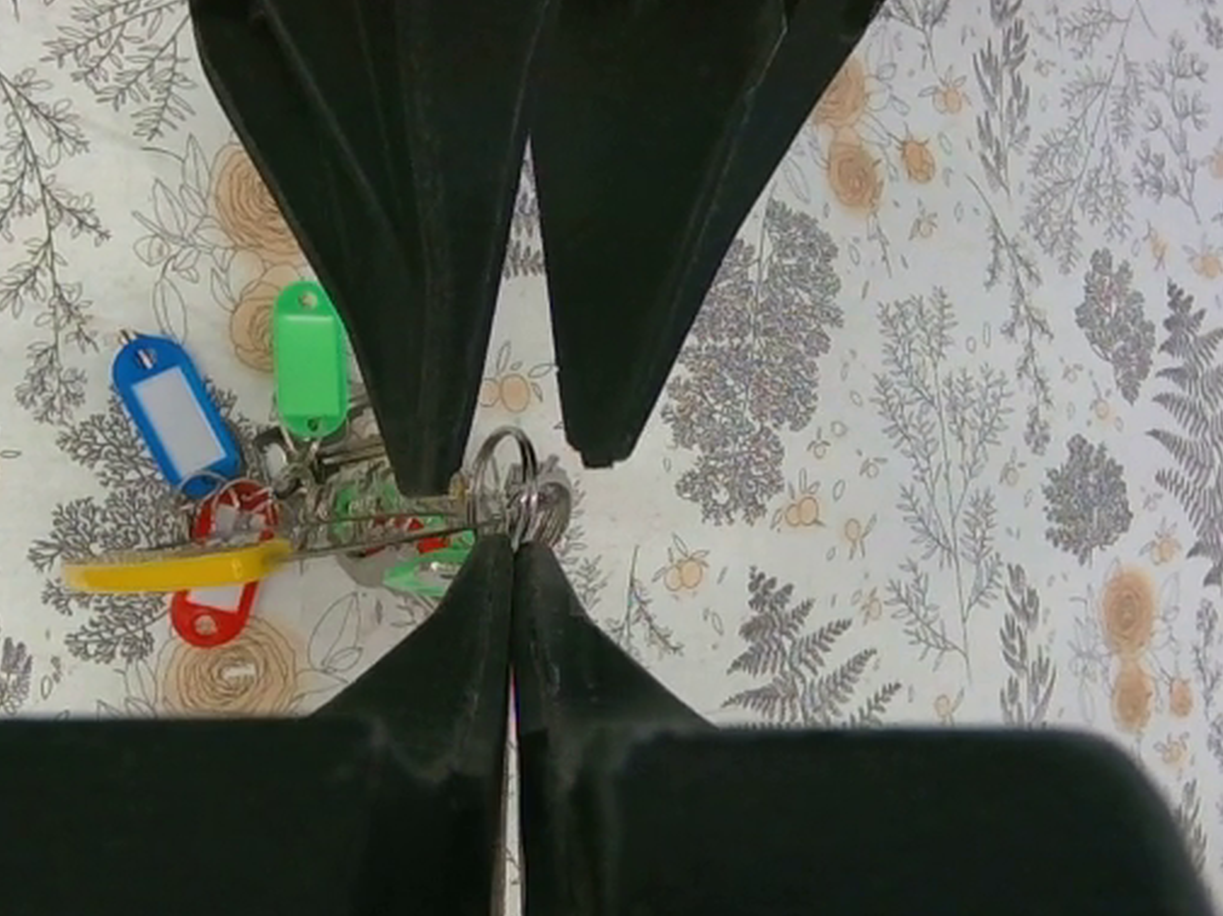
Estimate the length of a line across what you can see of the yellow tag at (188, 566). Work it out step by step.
True span ≈ 6.1 cm
Endpoints: (65, 581), (289, 555)
Span in pixels = sqrt((289 - 65)^2 + (581 - 555)^2) = 226 px
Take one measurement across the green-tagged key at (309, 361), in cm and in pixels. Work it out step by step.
True span ≈ 4.8 cm
Endpoints: (304, 281), (315, 436)
Span in pixels = sqrt((315 - 304)^2 + (436 - 281)^2) = 155 px
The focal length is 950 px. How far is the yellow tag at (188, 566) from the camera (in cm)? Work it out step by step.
Distance = focal length * true span / span in pixels = 950 * 6.1 / 226 = 25.6 cm
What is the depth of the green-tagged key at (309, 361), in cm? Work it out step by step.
Distance = focal length * true span / span in pixels = 950 * 4.8 / 155 = 29.4 cm
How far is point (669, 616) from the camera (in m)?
0.342
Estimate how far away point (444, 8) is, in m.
0.095
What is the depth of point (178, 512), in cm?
27.6
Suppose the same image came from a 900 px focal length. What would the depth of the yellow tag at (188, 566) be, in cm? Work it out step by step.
Distance = focal length * true span / span in pixels = 900 * 6.1 / 226 = 24.3 cm
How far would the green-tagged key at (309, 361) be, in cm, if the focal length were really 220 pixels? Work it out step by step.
Distance = focal length * true span / span in pixels = 220 * 4.8 / 155 = 6.8 cm
